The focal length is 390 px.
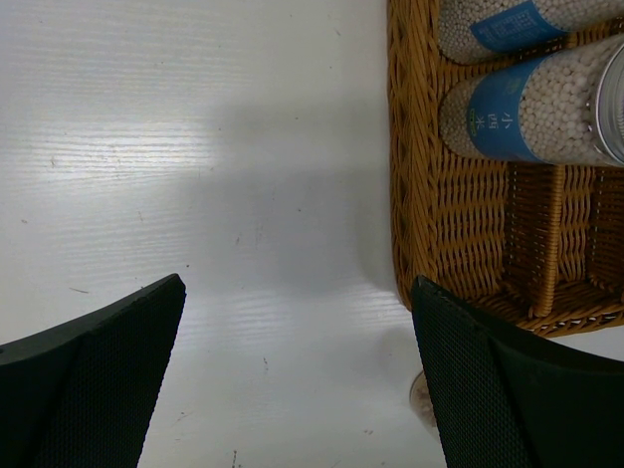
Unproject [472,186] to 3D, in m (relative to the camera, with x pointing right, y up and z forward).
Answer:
(0.127, 0.038, 0.310)

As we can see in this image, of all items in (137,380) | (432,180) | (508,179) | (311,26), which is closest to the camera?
(137,380)

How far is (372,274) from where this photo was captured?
315 mm

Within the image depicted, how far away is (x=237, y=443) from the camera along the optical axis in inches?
12.73

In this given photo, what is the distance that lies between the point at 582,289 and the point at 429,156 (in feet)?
0.685

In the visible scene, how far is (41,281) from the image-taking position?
264 mm

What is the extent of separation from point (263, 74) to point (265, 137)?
4.2 centimetres

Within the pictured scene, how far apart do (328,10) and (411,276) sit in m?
0.191

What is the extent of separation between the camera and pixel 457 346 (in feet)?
0.320

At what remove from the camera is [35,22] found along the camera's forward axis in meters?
0.233

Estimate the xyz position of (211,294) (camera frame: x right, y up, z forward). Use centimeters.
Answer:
(-7.5, -4.5, 29.1)

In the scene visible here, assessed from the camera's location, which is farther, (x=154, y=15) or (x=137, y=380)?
(x=154, y=15)

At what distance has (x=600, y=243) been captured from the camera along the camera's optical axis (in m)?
0.331

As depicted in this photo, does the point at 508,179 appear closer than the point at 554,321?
No

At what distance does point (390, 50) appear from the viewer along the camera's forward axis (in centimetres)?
27.2

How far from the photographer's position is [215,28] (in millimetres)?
253

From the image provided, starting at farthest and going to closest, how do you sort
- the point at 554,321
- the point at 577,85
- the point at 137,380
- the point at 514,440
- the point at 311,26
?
the point at 554,321
the point at 311,26
the point at 577,85
the point at 137,380
the point at 514,440

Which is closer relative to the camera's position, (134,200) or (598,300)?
(134,200)

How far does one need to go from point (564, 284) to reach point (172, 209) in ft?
1.095

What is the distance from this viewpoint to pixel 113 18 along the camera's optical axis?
0.240 m

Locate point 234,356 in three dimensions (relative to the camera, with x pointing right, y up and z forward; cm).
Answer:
(-6.1, -9.6, 30.6)

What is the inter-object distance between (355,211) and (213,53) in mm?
148

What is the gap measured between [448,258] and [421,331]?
20.3 cm
